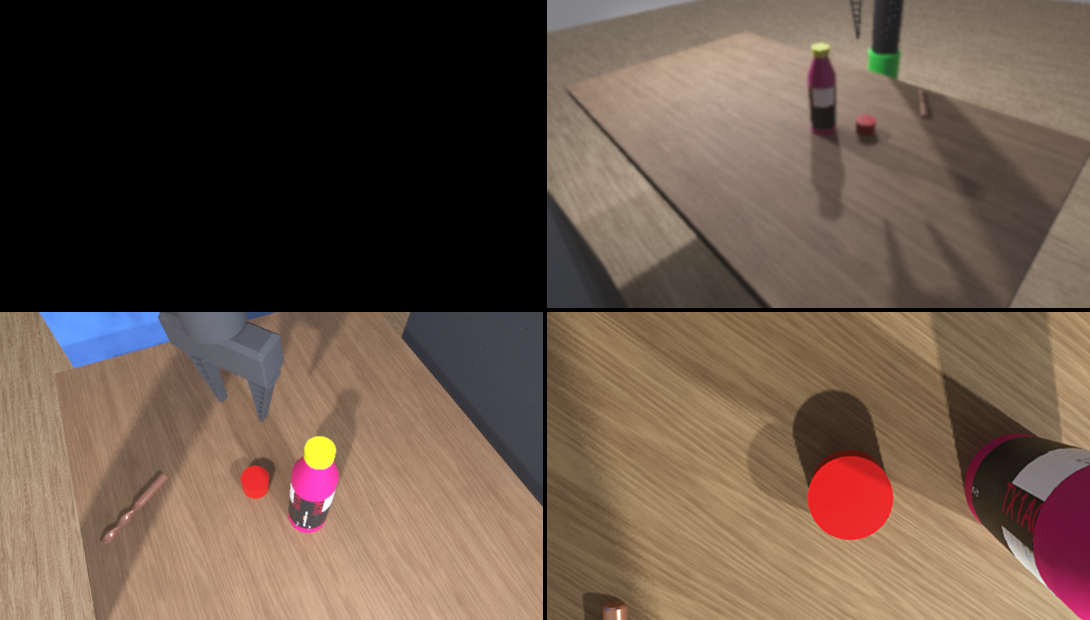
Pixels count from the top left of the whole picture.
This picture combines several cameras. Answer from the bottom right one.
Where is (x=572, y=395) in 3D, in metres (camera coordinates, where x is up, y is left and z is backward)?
(0.033, 0.115, -0.272)

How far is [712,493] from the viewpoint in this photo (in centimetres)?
27.7

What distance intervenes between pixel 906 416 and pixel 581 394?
0.154 m

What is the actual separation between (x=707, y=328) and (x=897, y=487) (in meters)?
0.116

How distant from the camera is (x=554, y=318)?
10.52 inches

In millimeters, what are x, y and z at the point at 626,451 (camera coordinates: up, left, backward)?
(7, 91, -275)

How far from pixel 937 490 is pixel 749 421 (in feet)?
0.318

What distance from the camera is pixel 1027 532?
0.180 m

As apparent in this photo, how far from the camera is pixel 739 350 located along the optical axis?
0.874 feet

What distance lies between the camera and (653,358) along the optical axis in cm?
26.8

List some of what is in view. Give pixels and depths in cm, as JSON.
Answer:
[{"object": "cylinder", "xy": [850, 495], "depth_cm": 24.9}]

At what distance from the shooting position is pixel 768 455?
10.75 inches

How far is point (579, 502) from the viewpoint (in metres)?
0.279

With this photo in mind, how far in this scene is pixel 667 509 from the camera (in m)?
0.278
